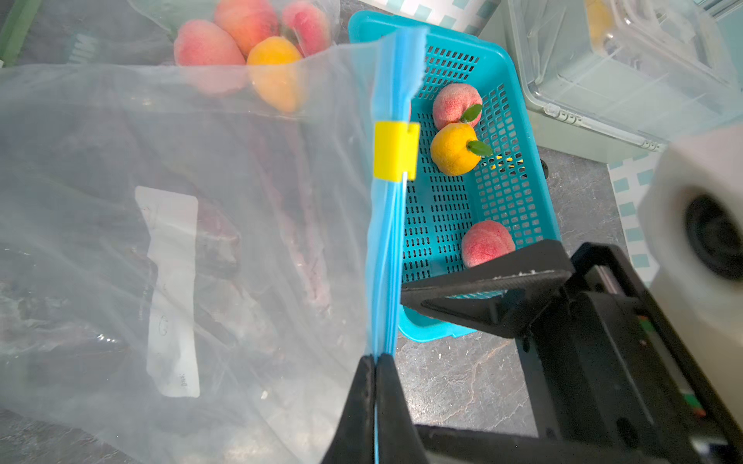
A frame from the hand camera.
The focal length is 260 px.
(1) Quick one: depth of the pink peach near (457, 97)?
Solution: 38.9 cm
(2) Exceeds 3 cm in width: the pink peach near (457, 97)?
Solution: Yep
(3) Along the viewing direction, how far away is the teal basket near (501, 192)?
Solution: 41.1 cm
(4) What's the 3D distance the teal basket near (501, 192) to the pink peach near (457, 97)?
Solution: 15.3 cm
